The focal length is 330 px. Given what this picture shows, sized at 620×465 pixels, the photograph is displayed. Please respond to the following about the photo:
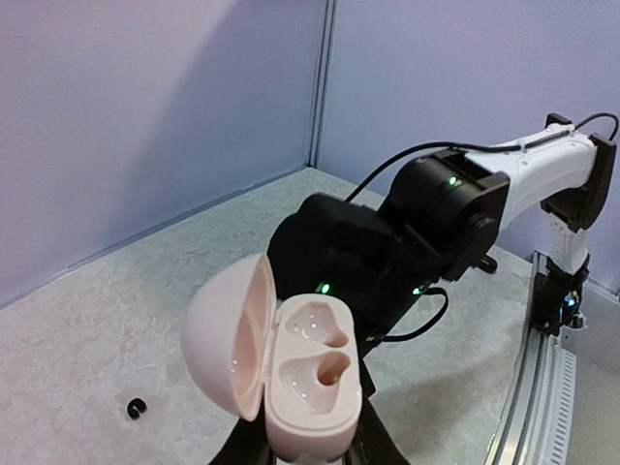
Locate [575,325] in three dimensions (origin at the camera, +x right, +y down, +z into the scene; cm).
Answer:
(55.3, 20.2, 50.4)

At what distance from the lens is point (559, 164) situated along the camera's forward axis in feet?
0.80

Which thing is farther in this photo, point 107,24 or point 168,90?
point 168,90

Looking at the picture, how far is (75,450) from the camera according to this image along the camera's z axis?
0.854 feet

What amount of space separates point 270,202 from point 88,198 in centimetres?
42.1

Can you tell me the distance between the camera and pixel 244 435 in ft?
0.21

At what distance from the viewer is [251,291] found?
80 millimetres

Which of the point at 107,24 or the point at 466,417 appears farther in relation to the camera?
the point at 107,24

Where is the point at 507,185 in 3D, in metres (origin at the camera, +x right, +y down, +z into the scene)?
(0.142, -0.030, 0.205)

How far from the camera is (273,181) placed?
90.8 centimetres

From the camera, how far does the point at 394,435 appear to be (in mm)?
342

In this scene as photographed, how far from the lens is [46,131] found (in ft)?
1.35

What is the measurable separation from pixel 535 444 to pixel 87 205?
32.89 inches

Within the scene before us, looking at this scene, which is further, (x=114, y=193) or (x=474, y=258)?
(x=114, y=193)

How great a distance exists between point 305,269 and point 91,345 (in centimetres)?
40.3

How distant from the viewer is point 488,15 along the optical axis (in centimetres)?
58.7

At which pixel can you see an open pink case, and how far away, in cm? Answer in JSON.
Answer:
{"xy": [310, 383], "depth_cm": 7.0}

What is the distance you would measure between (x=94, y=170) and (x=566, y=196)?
740mm
